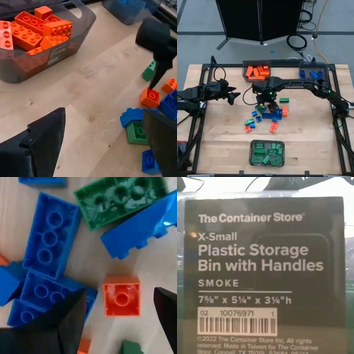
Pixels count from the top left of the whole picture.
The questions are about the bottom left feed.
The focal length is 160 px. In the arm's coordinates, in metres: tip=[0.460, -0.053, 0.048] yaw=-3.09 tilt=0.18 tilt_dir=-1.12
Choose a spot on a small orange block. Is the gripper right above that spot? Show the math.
Small orange block: pixel (122, 296)
Where the gripper would land: (120, 281)
Error right in the image ≈ 0.002 m
Error up in the image ≈ -0.014 m
Image right, in the arm's axes = (cos(yaw), sin(yaw)) = (cos(-3.09), sin(-3.09)) = (-0.999, -0.052)
Image up, in the arm's axes = (-sin(yaw), cos(yaw)) = (0.052, -0.999)
Move = error right · image right + error up · image up = 0.002 · (-0.999, -0.052) + (-0.014) · (0.052, -0.999) = (-0.003, 0.014) m
Target = tip + move = (0.460, -0.053) + (-0.003, 0.014) = (0.457, -0.039) m
Length of the move = √((-0.003)² + 0.014²) = 0.014 m
Lined up (within 0.02 m)? 0.014 < 0.02, so yes
